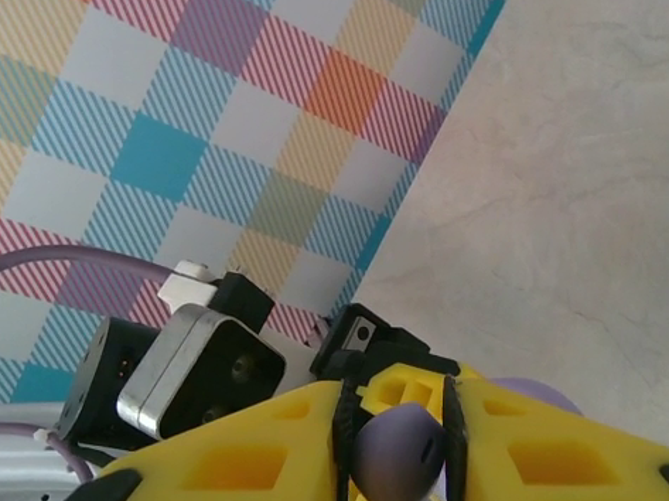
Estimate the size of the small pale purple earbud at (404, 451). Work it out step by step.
True size ≈ 1.6 cm
Endpoints: (363, 493), (435, 421)
Apparent size = √((435 − 363)² + (493 − 421)²) = 102 px
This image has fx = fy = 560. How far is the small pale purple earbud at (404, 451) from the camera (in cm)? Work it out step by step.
Distance from the camera = focal length × true size ÷ apparent size = 560 × 1.6 ÷ 102 = 8.8 cm
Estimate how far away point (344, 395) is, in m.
0.084
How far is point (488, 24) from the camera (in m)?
0.782
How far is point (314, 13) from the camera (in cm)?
68.6
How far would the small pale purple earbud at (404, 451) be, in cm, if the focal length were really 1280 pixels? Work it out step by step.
Distance from the camera = focal length × true size ÷ apparent size = 1280 × 1.6 ÷ 102 = 20.1 cm
